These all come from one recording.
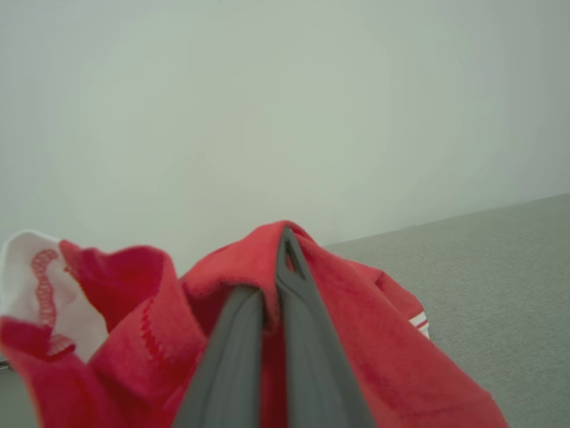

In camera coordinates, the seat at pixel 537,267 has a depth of 38.1 cm.
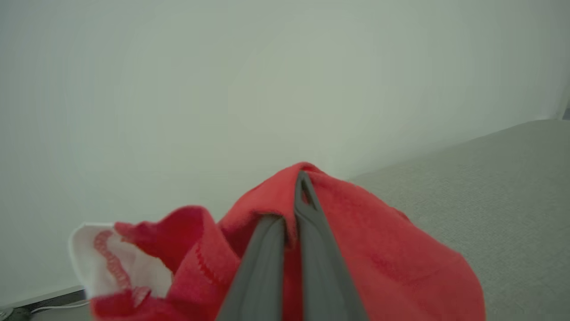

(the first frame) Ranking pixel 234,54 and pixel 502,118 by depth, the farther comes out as pixel 502,118.
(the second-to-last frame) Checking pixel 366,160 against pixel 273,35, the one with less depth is pixel 273,35.
